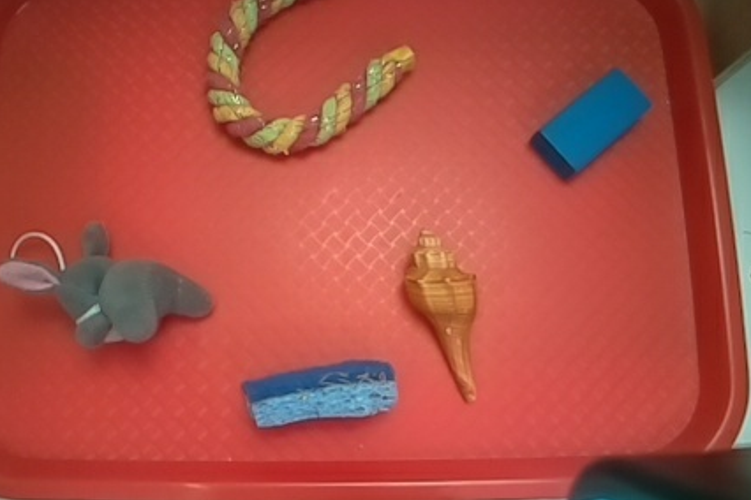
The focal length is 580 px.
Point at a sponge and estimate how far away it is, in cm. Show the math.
Position in the image: (321, 395)
Edge pixels: (247, 402), (397, 385)
Size in the image = sqrt((397 - 247)^2 + (402 - 385)^2) = 151 px
True size ≈ 7.2 cm
Distance = focal length * true size / size in the image = 580 * 7.2 / 151 = 27.7 cm
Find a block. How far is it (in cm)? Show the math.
Position in the image: (589, 122)
Edge pixels: (573, 101), (611, 145)
Size in the image = sqrt((611 - 573)^2 + (145 - 101)^2) = 58 px
True size ≈ 3.1 cm
Distance = focal length * true size / size in the image = 580 * 3.1 / 58 = 31.0 cm
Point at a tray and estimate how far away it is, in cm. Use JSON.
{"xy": [342, 477], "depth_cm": 27.9}
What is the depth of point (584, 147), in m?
0.304
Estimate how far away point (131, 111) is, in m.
0.309
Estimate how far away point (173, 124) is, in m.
0.309
